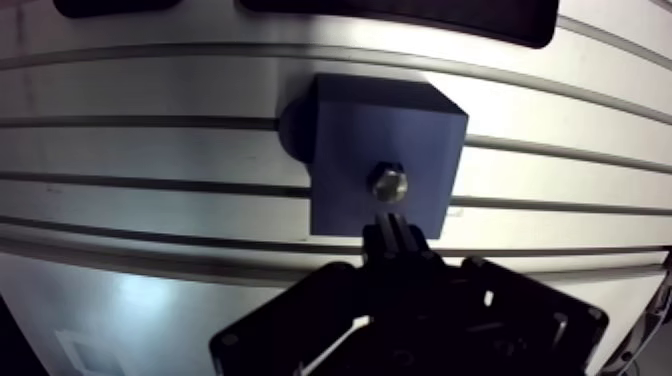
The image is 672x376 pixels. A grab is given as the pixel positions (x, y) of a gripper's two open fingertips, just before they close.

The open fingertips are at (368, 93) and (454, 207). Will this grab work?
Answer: No

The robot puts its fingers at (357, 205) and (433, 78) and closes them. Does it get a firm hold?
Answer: No

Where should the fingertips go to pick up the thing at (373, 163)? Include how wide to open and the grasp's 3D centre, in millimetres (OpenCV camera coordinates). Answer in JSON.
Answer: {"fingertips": [[388, 68], [396, 210]], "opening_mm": 85, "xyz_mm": [39, -26, 206]}

